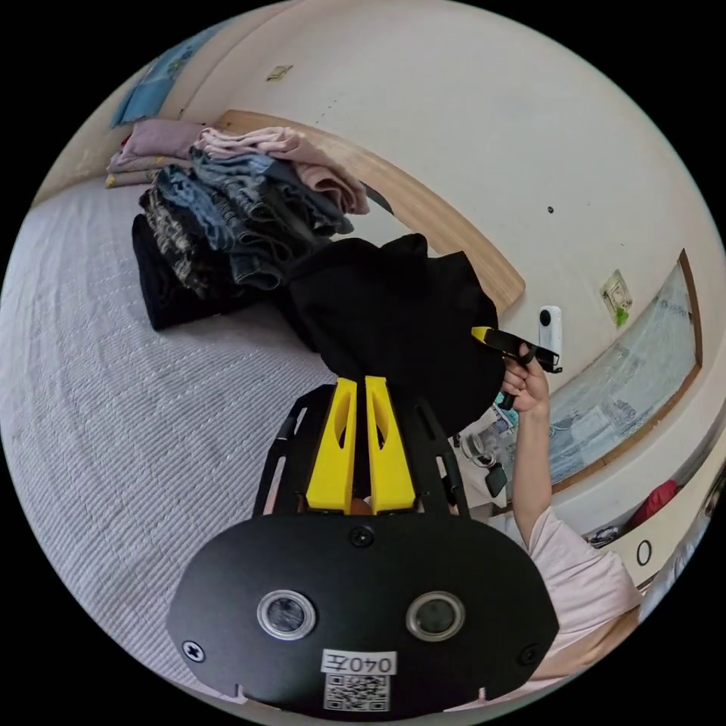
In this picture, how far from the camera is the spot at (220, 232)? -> About 297 mm.
